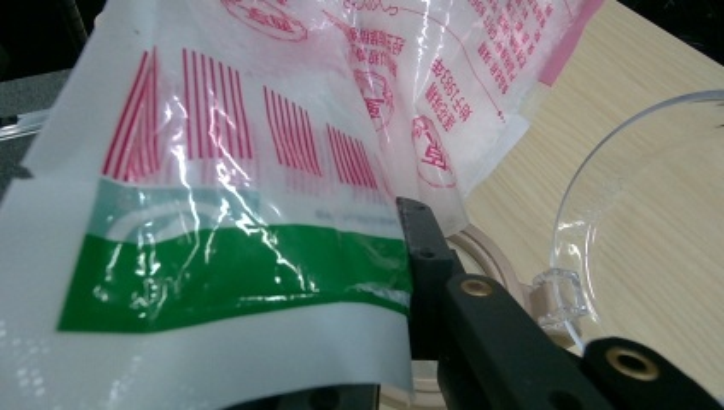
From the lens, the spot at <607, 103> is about 14 inches away.
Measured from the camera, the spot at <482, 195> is 11 inches away.
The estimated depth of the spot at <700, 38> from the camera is 57 inches.
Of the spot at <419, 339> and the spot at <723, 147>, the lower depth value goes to the spot at <419, 339>.
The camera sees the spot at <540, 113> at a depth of 13 inches.
